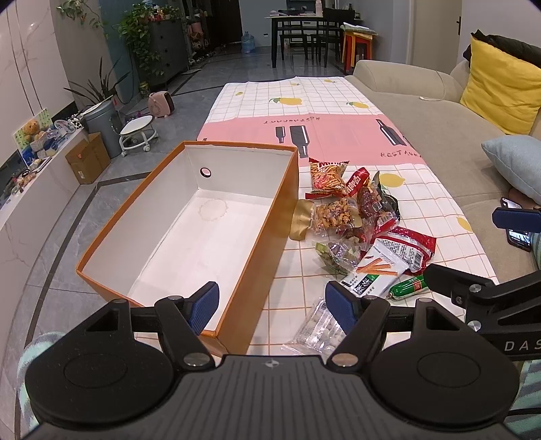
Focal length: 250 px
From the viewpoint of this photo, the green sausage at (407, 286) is 12.1 inches away.
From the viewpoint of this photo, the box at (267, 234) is 11.1 inches away.
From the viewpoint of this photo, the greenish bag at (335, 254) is 13.0 inches away.
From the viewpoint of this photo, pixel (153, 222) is 15.1 inches away.
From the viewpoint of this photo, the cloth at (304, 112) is 29.1 inches away.
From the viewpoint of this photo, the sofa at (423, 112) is 29.2 inches away.
